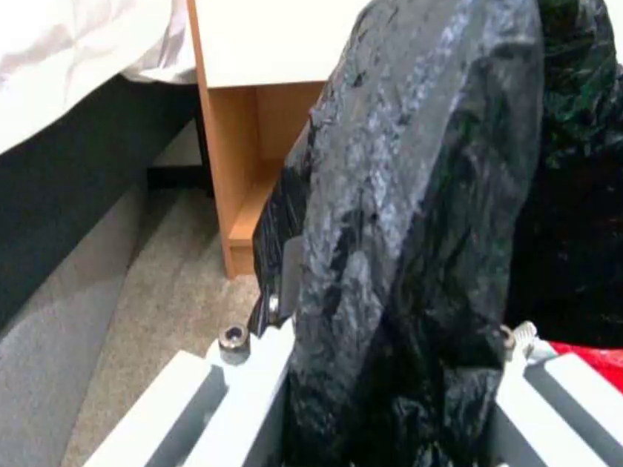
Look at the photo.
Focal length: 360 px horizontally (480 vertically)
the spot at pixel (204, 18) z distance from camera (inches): 20.1
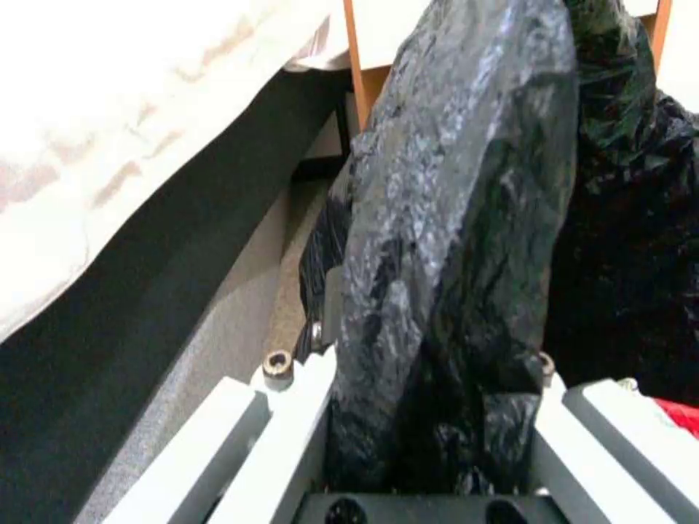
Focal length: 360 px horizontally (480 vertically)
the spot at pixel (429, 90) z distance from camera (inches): 2.9
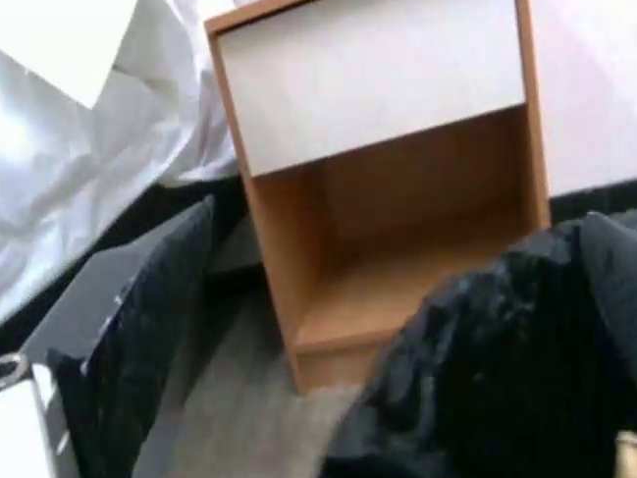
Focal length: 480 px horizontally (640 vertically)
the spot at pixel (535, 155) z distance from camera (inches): 22.6
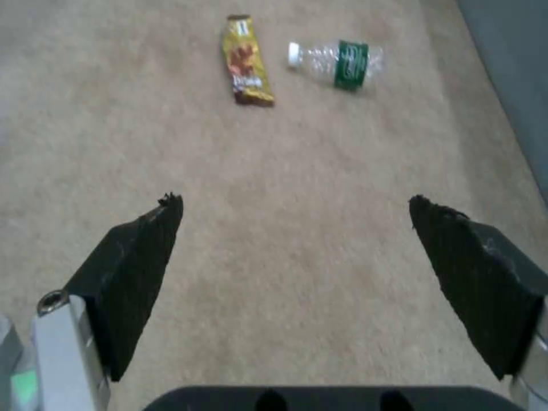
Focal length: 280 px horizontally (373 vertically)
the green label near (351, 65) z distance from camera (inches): 19.4
